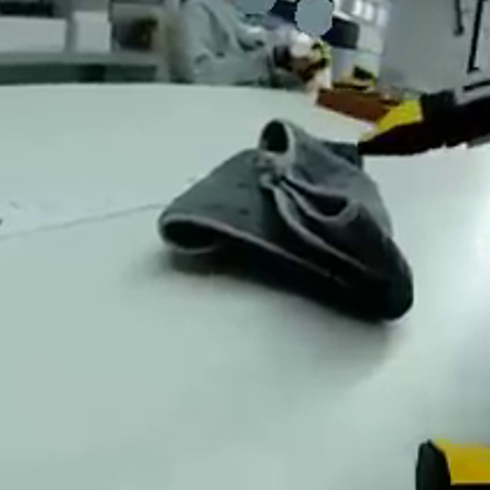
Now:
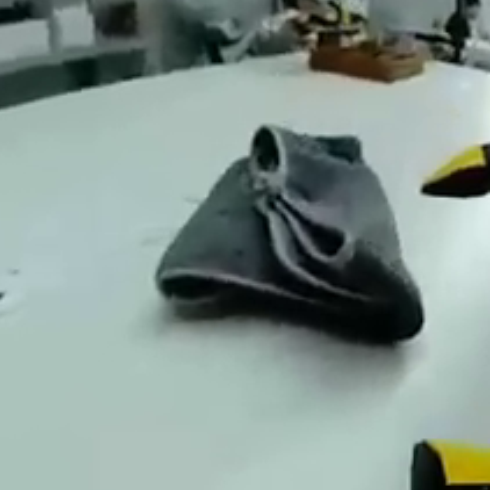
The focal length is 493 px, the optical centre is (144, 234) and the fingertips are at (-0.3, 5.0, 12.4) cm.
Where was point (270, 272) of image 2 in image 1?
[270, 231]
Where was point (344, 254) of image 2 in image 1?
[346, 215]
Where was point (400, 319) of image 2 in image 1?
[392, 294]
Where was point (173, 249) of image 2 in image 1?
[177, 201]
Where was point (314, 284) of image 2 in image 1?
[313, 243]
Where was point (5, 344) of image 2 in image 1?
out of view
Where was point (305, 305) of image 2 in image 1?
[299, 269]
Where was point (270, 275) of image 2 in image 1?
[270, 233]
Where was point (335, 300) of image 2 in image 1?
[330, 264]
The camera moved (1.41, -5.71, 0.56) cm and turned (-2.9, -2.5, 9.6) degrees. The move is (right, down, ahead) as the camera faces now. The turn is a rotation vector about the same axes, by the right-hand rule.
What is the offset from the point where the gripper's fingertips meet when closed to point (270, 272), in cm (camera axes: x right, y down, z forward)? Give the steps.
In image 1: (270, 231)
Lens distortion: small
Without the rotation = (270, 231) rotated by (2.9, 2.5, -9.6) degrees = (289, 183)
Parallax in y = 183 − 272 = -89 px
Pixels from centre = 183 − 234 = -51 px
Depth = (focal length × move down − pixels from centre × move ahead) ÷ parallax = (493 × (-5.71) − (-51) × 0.56) ÷ (-89) = (-2815.03 − (-28.56)) ÷ (-89) = -2786.47 ÷ (-89) = 31.3 cm
Right of the camera ≈ 8.2 cm
Down from the camera ≈ 2.5 cm
Offset = (right, down, depth) − fingertips = (8.2, 2.5, 31.3) − (-0.3, 5.0, 12.4) = (8.5, -2.5, 18.9) cm
Between the fingers? no
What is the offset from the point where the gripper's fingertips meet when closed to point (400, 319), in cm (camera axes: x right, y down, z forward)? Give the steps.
In image 1: (392, 294)
Lens distortion: too large to triangulate
Estimated depth ≈ 28.1 cm
Right of the camera ≈ 16.3 cm
Down from the camera ≈ 5.4 cm
Offset = (right, down, depth) − fingertips = (16.3, 5.4, 28.1) − (-0.3, 5.0, 12.4) = (16.6, 0.4, 15.7) cm
Between the fingers? no
